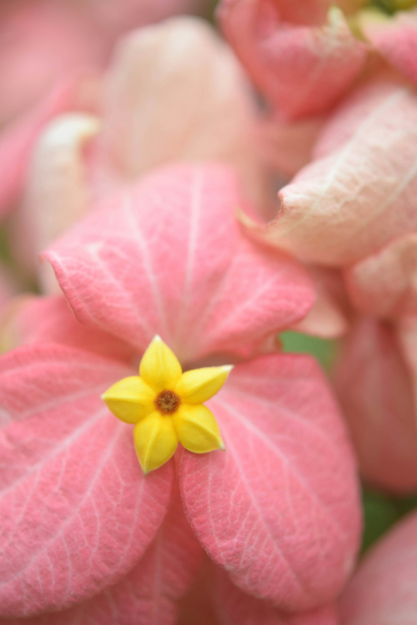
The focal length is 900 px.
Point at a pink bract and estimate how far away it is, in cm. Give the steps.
Position in the image: (179, 268)
Endpoints: (59, 240), (310, 303)
Size in the image = √((310 − 59)² + (303 − 240)²) = 259 px
Actual size ≈ 4.3 cm
Depth = focal length × actual size / size in the image = 900 × 4.3 / 259 = 14.9 cm
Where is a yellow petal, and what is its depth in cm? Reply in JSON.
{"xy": [155, 441], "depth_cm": 13.3}
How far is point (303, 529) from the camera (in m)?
0.143
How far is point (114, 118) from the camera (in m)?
0.192
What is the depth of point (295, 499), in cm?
14.4
